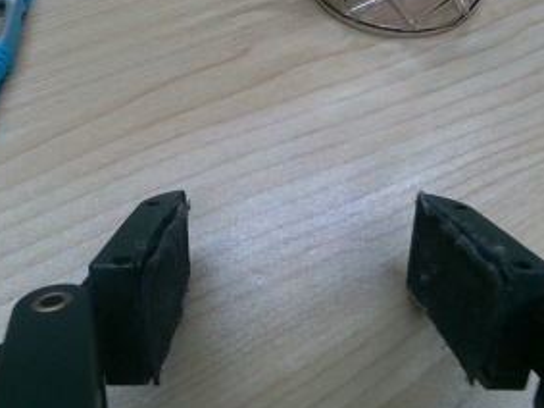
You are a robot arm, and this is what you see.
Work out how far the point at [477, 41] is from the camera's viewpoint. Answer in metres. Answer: Roughly 0.155 m.
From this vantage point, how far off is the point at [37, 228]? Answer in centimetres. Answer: That's 11.1 cm.
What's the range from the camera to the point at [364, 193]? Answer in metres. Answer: It's roughly 0.120 m from the lens.
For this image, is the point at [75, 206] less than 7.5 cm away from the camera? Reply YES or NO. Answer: NO
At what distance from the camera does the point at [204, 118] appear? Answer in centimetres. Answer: I'd say 13.2 cm.
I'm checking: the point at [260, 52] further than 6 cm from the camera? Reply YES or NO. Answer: YES
